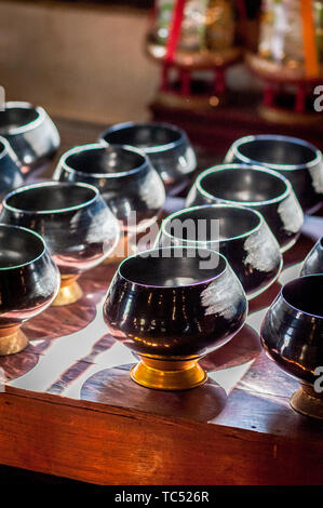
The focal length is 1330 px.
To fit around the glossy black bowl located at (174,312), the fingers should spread 0.15 meters.
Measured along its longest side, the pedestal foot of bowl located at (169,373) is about 0.08 meters.
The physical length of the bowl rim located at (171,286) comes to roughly 0.11 meters.
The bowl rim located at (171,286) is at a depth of 1.28 meters.
